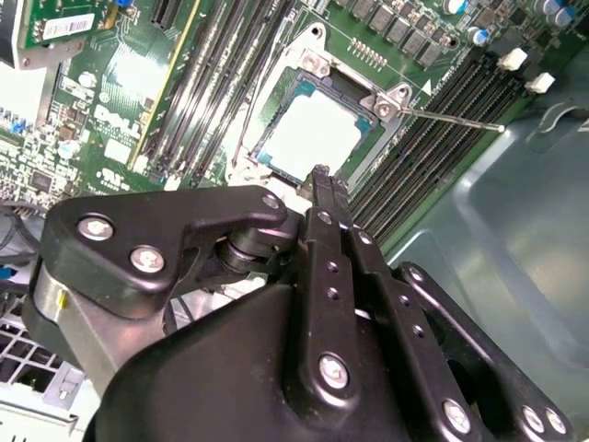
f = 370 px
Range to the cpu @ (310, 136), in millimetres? 202
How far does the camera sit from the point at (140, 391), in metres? 0.051
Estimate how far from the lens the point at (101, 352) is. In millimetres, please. 62
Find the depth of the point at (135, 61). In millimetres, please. 189
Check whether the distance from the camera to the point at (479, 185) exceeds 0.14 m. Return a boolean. true
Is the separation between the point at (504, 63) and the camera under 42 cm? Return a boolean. true
